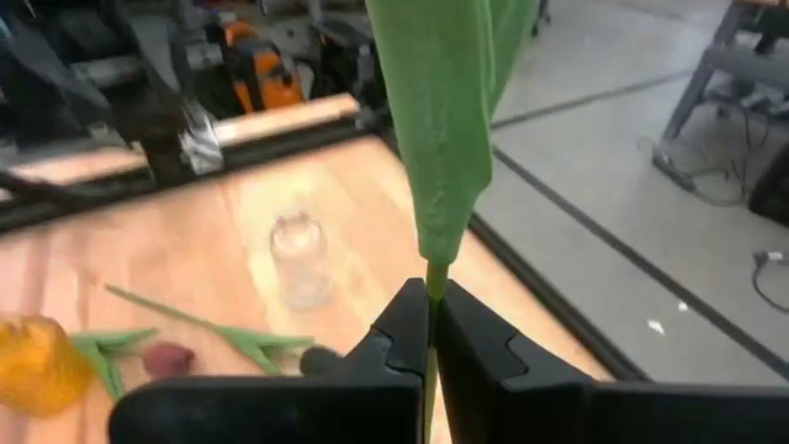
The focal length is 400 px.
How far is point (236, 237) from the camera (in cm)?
56.3
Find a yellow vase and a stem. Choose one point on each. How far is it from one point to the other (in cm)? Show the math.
Yellow vase: at (44, 368), depth ~ 35.4 cm
Stem: at (116, 290), depth ~ 49.1 cm
Difference across the image ~ 5.7 cm
Depth difference = 49.1 - 35.4 = 13.7 cm
Total distance = sqrt(difference across the image**2 + depth difference**2) = sqrt(5.7**2 + 13.7**2) = 14.8 cm
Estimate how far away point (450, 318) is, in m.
0.083
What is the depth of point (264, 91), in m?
2.008
